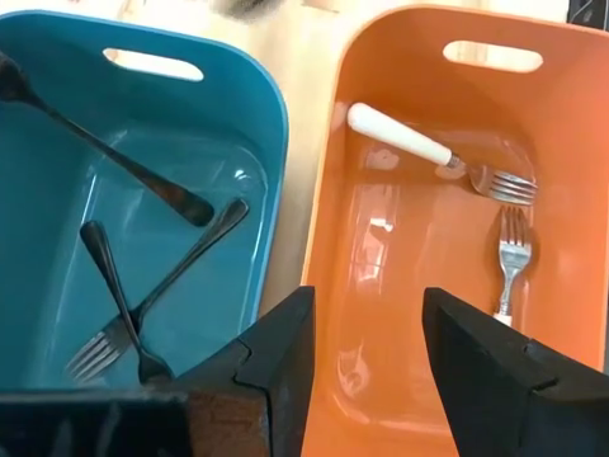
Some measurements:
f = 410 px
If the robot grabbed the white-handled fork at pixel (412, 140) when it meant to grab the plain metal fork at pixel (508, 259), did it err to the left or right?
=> left
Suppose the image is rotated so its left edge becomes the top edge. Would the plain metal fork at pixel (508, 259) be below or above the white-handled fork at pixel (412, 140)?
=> below
